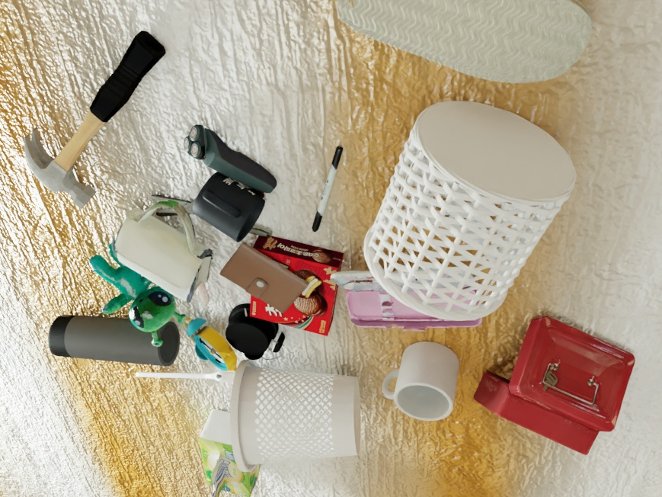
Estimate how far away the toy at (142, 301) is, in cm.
119.9
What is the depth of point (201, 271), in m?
1.15
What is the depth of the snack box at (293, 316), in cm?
110.4
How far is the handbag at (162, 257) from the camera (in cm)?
107.7
